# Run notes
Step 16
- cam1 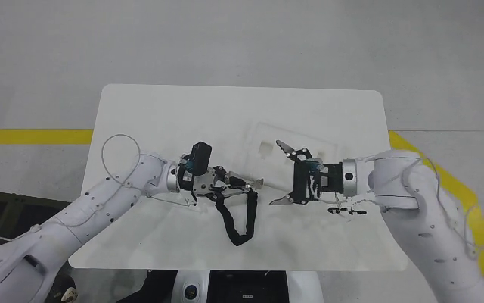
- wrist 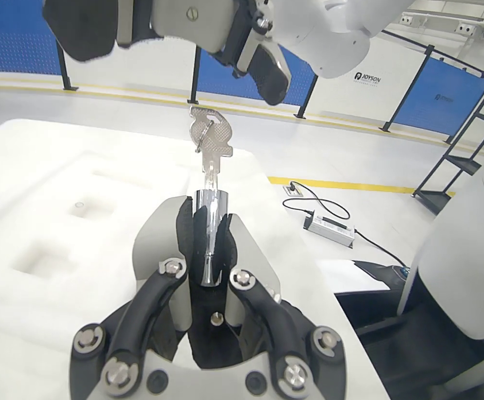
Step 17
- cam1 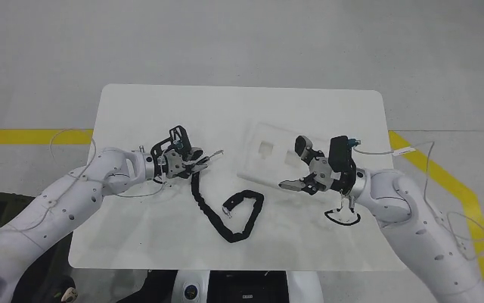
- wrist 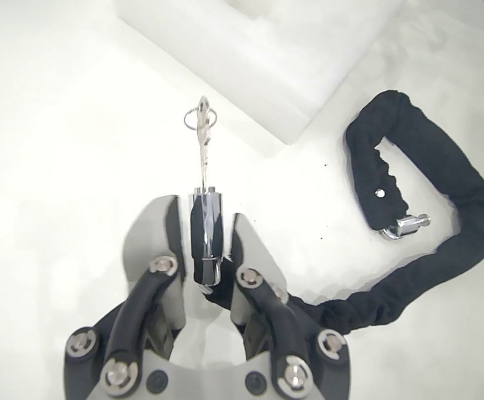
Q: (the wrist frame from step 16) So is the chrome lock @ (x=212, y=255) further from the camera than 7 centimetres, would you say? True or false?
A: True.
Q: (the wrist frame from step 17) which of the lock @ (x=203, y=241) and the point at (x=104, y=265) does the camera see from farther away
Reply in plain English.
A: the point at (x=104, y=265)
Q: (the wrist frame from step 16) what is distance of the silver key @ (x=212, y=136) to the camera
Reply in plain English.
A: Somewhere near 13 centimetres.
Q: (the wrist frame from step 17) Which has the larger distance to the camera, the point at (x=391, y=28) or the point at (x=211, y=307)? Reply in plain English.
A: My answer is the point at (x=391, y=28).
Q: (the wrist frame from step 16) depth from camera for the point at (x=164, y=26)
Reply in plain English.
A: Estimated at 16 centimetres.
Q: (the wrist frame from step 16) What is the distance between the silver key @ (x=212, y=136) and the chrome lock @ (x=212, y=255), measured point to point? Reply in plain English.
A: ~7 centimetres
